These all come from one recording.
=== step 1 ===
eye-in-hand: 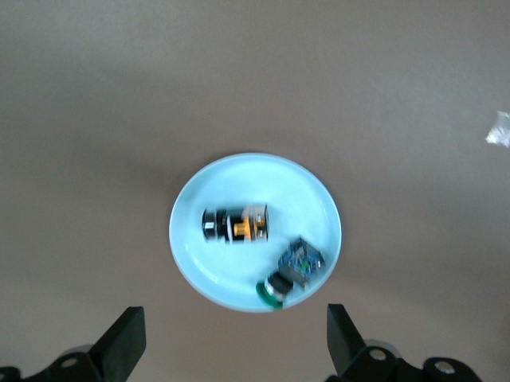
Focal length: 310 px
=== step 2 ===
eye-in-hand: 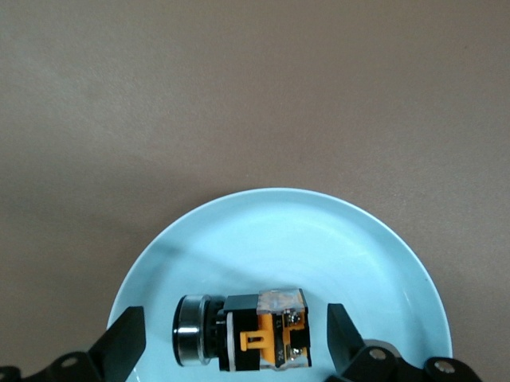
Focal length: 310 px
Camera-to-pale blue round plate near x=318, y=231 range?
17.9 centimetres
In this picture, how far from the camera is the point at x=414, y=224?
18.2 centimetres
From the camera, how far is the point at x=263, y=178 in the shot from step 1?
32.9 centimetres
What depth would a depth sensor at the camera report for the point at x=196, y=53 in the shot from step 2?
18.4 centimetres
